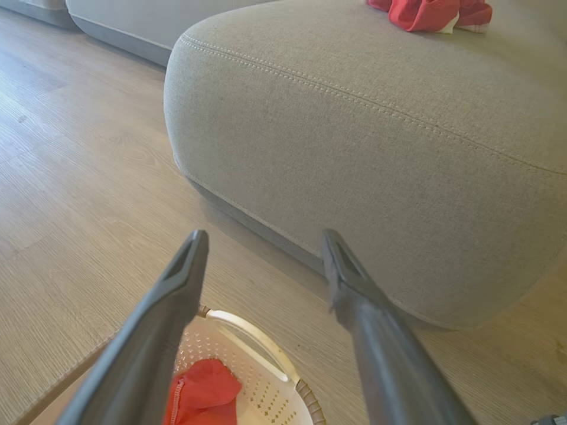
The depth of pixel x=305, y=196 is 36.7 cm.
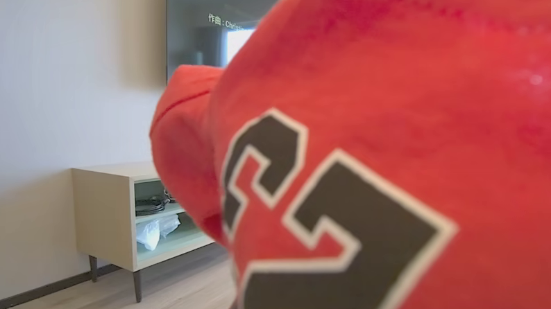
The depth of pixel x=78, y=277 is 151.6 cm.
